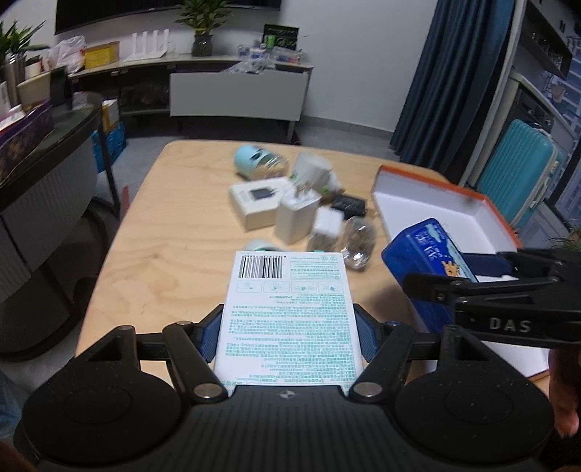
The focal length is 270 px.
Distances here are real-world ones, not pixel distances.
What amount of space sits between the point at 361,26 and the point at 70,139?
1.577 m

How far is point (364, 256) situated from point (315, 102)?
1559 mm

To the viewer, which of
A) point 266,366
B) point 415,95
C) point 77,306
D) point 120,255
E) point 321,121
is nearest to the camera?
point 266,366

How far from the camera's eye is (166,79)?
3.403ft

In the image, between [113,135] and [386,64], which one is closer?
[113,135]

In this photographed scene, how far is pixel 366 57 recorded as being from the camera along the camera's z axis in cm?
128.2

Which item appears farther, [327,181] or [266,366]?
[327,181]

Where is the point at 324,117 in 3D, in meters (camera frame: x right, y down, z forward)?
(0.230, -0.844, 1.597)

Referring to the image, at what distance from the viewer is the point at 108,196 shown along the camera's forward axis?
86.0 centimetres

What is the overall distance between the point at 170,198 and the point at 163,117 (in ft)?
4.818

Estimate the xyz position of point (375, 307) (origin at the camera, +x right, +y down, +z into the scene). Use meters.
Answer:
(0.082, 0.057, 0.244)

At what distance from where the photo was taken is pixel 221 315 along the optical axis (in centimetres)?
12.6

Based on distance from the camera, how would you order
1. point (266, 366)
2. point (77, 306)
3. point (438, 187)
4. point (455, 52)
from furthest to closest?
1. point (455, 52)
2. point (77, 306)
3. point (438, 187)
4. point (266, 366)

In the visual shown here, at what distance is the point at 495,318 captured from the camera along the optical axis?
0.088 metres

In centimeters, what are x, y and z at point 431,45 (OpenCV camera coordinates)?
(81.1, -115.2, 105.2)

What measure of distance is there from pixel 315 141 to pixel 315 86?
0.368m

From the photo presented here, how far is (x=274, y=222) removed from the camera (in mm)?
301

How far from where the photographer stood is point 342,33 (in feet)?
3.854

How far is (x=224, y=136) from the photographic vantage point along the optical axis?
4.339 feet

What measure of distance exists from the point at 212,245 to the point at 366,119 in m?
1.702

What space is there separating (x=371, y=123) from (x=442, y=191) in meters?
1.491

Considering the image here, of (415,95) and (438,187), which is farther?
(415,95)

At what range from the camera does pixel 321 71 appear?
136.0cm
